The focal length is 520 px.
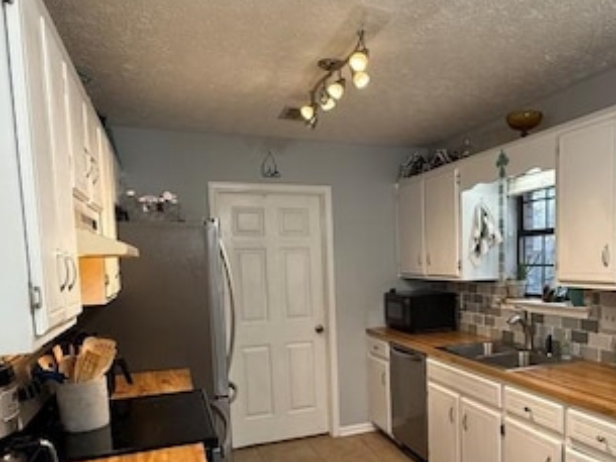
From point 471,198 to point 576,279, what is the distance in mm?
1171

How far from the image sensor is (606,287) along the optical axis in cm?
219

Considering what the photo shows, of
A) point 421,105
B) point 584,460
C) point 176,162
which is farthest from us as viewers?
point 176,162

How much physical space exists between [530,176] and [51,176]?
8.18 feet

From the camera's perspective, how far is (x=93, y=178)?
7.30 ft

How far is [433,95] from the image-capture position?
3.12m

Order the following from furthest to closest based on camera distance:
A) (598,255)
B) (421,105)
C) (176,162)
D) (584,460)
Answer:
1. (176,162)
2. (421,105)
3. (598,255)
4. (584,460)

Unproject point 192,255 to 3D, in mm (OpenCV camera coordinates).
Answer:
(-618, 172, 3238)

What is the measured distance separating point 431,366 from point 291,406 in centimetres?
149

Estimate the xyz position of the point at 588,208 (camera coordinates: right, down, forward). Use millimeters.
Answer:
(1335, -107, 2312)

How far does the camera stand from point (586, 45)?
2352mm

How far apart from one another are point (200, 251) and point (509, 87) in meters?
2.01

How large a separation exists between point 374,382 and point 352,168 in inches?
69.5

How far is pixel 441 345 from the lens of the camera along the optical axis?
3360 mm

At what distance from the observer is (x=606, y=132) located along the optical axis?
2216 mm

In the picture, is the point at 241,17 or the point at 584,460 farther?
the point at 241,17

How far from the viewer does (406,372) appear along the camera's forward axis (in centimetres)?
359

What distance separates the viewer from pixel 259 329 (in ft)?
13.9

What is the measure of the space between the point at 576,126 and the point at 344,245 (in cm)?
225

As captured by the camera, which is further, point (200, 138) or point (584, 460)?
point (200, 138)

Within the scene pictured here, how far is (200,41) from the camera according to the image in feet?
8.20

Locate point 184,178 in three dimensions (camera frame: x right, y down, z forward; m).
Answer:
(-0.81, -0.33, 4.11)

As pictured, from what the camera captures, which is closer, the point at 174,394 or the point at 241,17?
the point at 241,17
